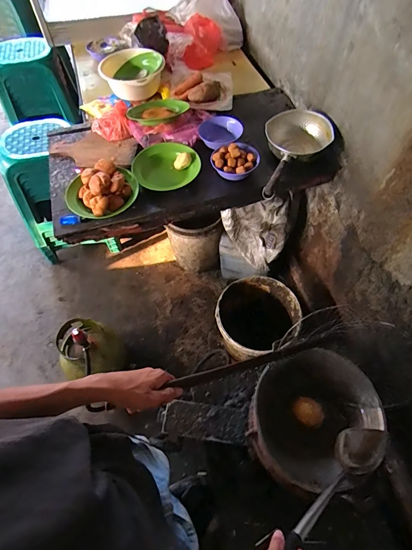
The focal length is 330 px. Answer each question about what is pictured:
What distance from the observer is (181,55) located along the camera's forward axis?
147.8cm

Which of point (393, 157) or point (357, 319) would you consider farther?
point (357, 319)

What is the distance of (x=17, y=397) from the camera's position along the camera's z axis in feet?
1.39

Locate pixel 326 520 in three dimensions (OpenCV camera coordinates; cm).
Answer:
(30.2, 61.8, 83.2)

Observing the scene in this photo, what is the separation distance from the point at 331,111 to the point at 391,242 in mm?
468

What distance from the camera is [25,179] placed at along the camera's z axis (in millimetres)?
1391

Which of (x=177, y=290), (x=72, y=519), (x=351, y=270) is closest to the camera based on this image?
(x=72, y=519)

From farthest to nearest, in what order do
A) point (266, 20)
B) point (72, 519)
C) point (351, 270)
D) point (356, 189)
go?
point (266, 20) > point (351, 270) > point (356, 189) > point (72, 519)

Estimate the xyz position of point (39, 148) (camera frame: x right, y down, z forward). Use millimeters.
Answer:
(-699, -530, 1384)

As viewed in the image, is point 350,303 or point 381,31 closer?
point 381,31

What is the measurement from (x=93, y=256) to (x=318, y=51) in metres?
1.41

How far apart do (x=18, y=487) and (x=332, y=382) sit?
0.70 meters

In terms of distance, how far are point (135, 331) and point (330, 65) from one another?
1326 mm

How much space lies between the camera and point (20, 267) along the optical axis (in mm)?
1821

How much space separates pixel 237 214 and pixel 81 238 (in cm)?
65.7

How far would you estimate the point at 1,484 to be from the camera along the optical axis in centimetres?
26.6

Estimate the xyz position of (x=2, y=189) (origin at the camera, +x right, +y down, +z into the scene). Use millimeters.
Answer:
(-1310, -546, 2123)

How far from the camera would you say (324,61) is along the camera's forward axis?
103.6 centimetres

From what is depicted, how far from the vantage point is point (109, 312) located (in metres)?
1.68

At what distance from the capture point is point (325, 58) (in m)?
1.02

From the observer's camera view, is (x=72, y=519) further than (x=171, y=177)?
No

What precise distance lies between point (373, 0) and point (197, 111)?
63.4cm

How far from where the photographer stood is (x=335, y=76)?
1009 mm
